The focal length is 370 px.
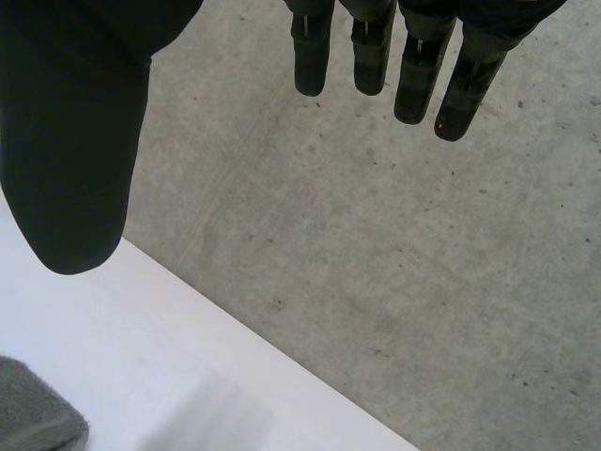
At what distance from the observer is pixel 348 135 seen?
0.660m

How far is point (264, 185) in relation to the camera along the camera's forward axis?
696 mm

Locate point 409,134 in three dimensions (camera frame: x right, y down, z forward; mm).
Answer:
(195, -152, 640)

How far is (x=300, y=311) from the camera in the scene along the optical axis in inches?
27.52

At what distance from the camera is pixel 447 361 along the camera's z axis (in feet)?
2.140

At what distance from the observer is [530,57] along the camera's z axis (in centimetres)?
59.4

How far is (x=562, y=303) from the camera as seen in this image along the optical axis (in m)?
0.610

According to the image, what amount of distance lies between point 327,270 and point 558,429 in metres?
0.475

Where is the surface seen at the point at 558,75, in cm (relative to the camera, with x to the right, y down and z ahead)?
(41.9, -23.6, 58.8)

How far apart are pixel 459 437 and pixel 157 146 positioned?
0.787m

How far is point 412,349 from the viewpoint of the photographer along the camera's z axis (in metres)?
0.663

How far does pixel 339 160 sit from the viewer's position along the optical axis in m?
0.666

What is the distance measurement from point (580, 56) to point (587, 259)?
32.5 centimetres

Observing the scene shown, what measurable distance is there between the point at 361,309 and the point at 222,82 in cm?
49.8

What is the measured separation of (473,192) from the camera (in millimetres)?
626

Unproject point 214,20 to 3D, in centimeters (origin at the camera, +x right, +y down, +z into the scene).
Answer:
(-15.6, -38.2, 69.4)

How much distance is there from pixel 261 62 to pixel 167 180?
29.1cm

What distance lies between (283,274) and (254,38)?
0.443m
